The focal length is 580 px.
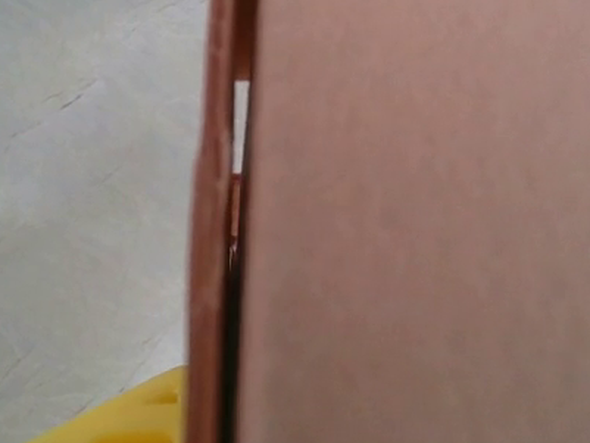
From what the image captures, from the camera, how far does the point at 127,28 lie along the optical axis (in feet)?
0.643

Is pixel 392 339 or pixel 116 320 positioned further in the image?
pixel 116 320

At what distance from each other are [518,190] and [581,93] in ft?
0.039

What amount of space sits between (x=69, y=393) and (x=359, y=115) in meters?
0.161

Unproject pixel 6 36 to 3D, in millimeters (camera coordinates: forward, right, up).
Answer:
(170, -91, 58)

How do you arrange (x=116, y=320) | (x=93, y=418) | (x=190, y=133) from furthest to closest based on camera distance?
(x=190, y=133) → (x=116, y=320) → (x=93, y=418)

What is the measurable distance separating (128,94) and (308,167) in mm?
160

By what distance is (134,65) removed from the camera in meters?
0.198

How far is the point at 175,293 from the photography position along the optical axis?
0.670 ft

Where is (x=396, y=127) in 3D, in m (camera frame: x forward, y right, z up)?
(0.053, 0.009, 0.009)

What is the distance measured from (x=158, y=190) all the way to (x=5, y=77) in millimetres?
63

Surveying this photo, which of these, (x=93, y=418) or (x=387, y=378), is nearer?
(x=387, y=378)

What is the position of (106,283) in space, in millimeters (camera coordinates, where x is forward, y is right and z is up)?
(188, -63, -21)

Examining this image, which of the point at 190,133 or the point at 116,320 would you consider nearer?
the point at 116,320

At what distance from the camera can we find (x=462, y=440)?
4.7 cm

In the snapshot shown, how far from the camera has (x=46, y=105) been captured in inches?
6.97

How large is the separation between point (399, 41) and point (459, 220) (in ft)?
0.059

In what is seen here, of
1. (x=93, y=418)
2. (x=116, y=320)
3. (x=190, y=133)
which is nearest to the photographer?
(x=93, y=418)

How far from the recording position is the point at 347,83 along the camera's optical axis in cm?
5.4

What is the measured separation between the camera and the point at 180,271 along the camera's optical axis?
0.206 meters

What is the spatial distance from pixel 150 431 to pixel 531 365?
4.4cm

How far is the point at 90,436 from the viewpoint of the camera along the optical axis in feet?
0.222

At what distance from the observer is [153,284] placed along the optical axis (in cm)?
19.9
